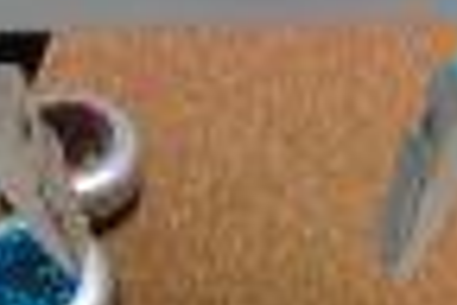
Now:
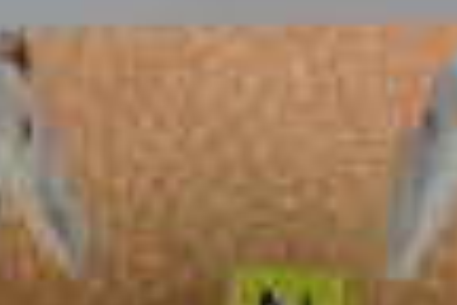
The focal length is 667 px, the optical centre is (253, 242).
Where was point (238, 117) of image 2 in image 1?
[310, 241]
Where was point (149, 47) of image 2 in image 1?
[238, 174]
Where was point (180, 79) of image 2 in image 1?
[264, 204]
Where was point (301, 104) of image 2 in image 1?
[360, 233]
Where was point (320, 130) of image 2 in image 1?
[376, 257]
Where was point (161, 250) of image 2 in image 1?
out of view
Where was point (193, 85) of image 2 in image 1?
[274, 210]
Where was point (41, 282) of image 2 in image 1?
out of view
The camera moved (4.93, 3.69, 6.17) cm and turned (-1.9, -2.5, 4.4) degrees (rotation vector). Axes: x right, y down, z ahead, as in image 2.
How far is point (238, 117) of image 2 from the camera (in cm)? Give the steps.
Match in image 1: (310, 241)
Lens distortion: small
Without the rotation = (310, 241) rotated by (1.9, 2.5, -4.4) degrees = (338, 213)
Shift in x = 338 − 238 = 100 px
Pixels from centre = 338 − 253 = 85 px
Depth = (focal length × move right − pixels from centre × move ahead) ÷ shift = (667 × 4.93 − 85 × 6.17) ÷ 100 = (3288.31 − 524.45) ÷ 100 = 2763.86 ÷ 100 = 27.6 cm
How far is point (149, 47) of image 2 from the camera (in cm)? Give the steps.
Match in image 1: (238, 174)
Lens distortion: small
Without the rotation = (238, 174) rotated by (1.9, 2.5, -4.4) degrees = (261, 152)
Shift in x = 261 − 149 = 112 px
Pixels from centre = 261 − 253 = 8 px
Depth = (focal length × move right − pixels from centre × move ahead) ÷ shift = (667 × 4.93 − 8 × 6.17) ÷ 112 = (3288.31 − 49.36) ÷ 112 = 3238.95 ÷ 112 = 28.9 cm
